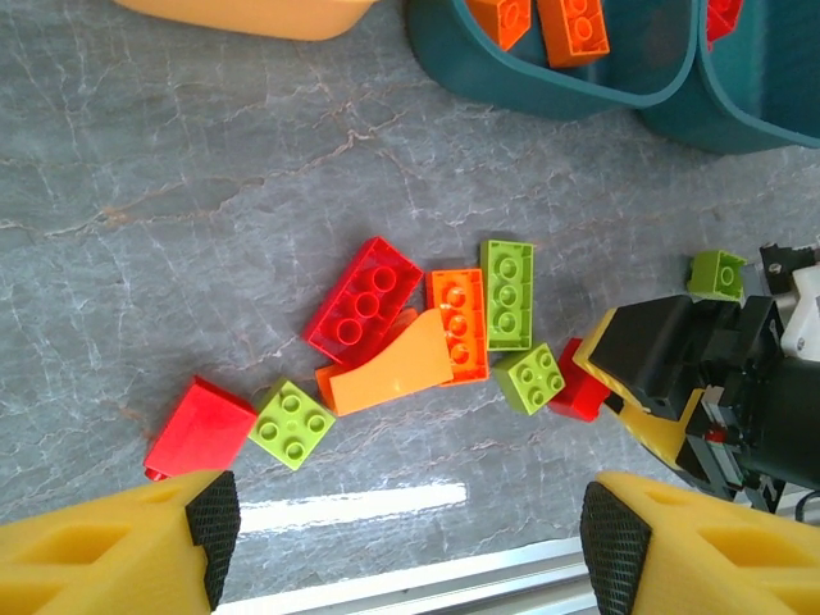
Along the gripper's pointing direction, how far is the fingertip plane from the small lime green brick near x=531, y=378? Roughly is fine. Answer in a sentence.
=> The approach-axis offset between the TCP and the small lime green brick near x=531, y=378 is 0.18 m.
For alignment with the small lime green brick near x=531, y=378, would you move the gripper left or right? Answer in a sentence.
=> With respect to the fingers, the small lime green brick near x=531, y=378 is located on the right.
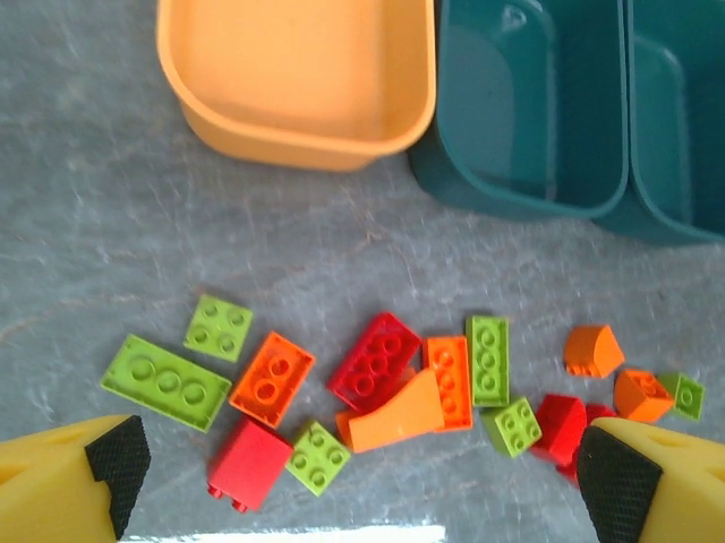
Along the gripper's pointing direction, how far is the fingertip plane from the light orange tub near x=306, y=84? Roughly is fine. Answer in a sentence.
=> The approach-axis offset between the TCP and the light orange tub is 0.28 m.
For alignment with the light orange tub, would you move the gripper left or right? Answer in a sentence.
=> With respect to the fingers, the light orange tub is located on the left.
